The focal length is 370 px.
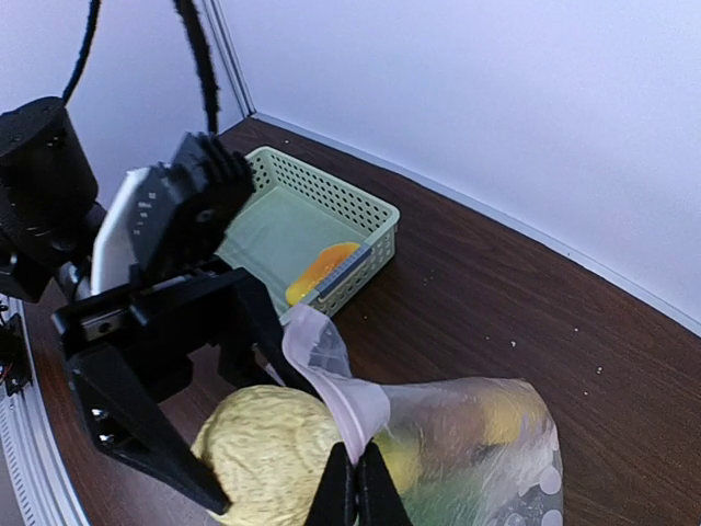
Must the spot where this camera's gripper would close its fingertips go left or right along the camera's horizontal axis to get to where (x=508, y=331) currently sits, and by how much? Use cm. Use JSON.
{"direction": "right", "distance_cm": 18.0}

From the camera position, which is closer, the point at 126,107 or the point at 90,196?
the point at 90,196

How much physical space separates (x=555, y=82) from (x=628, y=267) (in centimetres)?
27.1

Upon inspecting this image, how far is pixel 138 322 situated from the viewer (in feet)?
0.466

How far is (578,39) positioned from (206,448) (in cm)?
46.1

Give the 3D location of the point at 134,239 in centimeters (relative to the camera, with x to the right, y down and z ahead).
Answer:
(-8.4, -0.8, 12.4)

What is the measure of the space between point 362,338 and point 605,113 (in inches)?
15.35

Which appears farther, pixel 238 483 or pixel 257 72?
pixel 257 72

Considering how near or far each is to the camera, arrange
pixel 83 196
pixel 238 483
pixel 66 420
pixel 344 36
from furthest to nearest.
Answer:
pixel 344 36 → pixel 66 420 → pixel 83 196 → pixel 238 483

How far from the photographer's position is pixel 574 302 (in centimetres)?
41.6

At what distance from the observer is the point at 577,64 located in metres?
0.318

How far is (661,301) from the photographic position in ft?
1.294

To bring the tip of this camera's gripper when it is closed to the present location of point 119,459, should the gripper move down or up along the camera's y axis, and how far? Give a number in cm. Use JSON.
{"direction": "down", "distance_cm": 3.6}

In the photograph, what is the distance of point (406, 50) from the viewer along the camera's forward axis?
0.472m

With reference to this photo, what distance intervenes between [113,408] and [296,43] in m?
0.689

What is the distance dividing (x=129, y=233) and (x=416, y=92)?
1.609 ft

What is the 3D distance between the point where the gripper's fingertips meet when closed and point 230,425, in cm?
5.9

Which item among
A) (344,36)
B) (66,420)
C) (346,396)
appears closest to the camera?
(346,396)

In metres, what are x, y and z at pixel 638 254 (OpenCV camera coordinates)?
(0.378, -0.008, 0.399)

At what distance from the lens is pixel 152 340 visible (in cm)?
15.0

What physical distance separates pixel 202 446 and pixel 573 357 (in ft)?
1.319

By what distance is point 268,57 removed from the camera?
0.700m

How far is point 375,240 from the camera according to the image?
0.421m

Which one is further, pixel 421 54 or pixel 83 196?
pixel 421 54

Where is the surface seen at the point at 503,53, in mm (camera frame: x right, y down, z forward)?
(177, -250, 376)

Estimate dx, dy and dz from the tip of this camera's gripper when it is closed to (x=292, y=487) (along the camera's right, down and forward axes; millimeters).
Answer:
(-24, 24, 20)

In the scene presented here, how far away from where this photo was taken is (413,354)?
414 mm
